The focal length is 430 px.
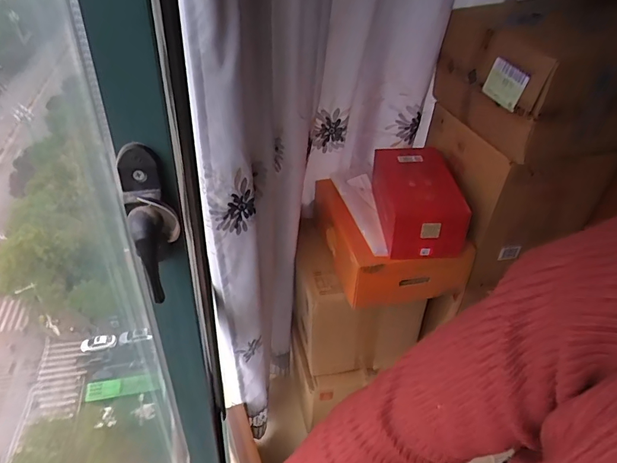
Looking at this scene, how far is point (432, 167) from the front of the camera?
104.8cm

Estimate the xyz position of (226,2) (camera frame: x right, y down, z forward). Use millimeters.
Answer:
(-113, -315, 586)

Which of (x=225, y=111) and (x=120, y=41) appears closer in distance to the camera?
(x=120, y=41)

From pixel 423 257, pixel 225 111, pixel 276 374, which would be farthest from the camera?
pixel 276 374

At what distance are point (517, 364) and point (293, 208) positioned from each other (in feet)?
2.948

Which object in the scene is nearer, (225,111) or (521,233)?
(225,111)

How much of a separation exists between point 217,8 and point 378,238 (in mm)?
612

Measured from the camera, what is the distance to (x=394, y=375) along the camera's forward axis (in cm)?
38.0

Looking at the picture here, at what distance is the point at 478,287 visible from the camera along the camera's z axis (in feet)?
3.667

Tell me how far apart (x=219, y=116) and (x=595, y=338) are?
59.2 centimetres

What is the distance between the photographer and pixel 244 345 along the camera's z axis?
1.054 metres

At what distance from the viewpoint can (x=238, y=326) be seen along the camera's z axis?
3.301ft

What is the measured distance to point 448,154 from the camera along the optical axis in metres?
1.082

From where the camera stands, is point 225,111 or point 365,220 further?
point 365,220

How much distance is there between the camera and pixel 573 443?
8.86 inches

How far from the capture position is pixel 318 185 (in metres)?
1.219

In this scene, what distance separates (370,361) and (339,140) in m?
0.618

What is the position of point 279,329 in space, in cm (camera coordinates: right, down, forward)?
(-9.6, 31.5, 137.2)

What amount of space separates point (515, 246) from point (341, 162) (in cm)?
47.1

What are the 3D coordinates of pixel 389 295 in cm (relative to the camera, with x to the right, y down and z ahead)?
(19.0, 15.3, 103.4)

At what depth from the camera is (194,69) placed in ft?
2.032

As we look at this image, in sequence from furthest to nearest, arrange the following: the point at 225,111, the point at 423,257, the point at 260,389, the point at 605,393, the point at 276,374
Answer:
the point at 276,374 → the point at 260,389 → the point at 423,257 → the point at 225,111 → the point at 605,393

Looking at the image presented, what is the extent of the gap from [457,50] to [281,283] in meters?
0.755
